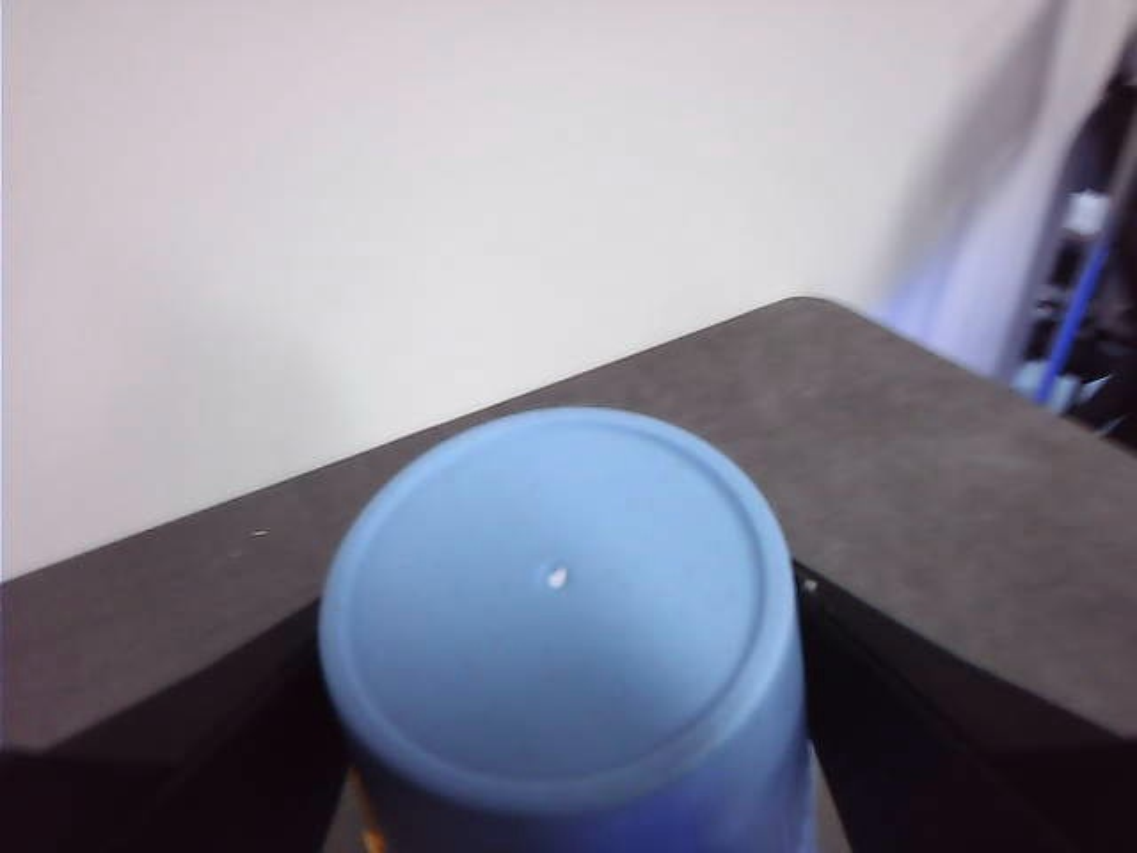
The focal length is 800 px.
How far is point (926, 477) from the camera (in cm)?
78.3
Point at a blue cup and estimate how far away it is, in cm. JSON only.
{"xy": [562, 649], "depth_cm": 9.0}
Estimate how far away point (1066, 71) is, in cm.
110.4
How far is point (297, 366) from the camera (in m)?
0.699
